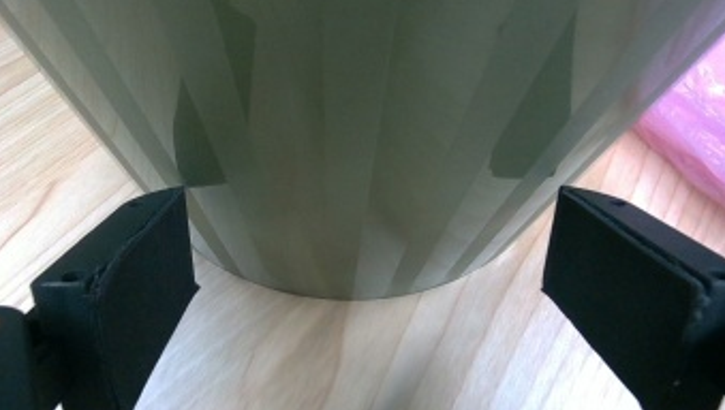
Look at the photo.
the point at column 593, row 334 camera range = 90 millimetres
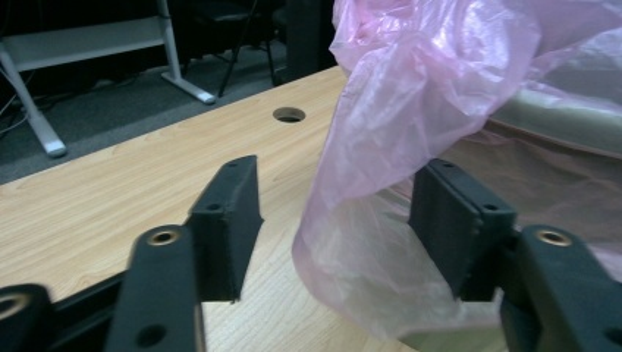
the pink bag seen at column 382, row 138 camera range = 97 millimetres
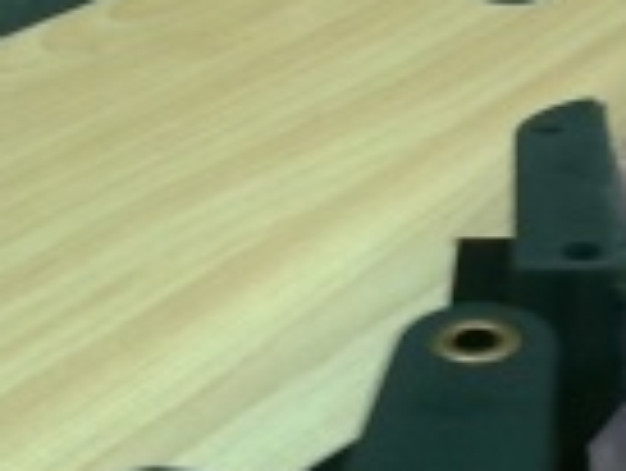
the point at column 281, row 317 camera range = 300 millimetres
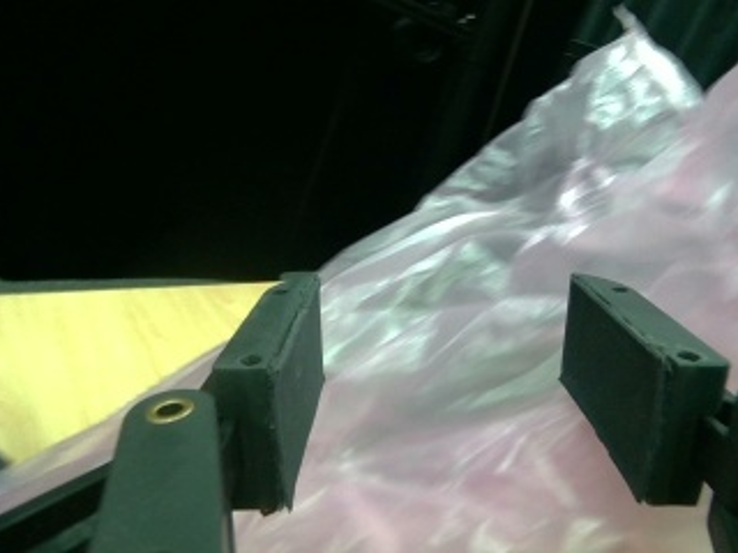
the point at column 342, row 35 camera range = 1165 millimetres
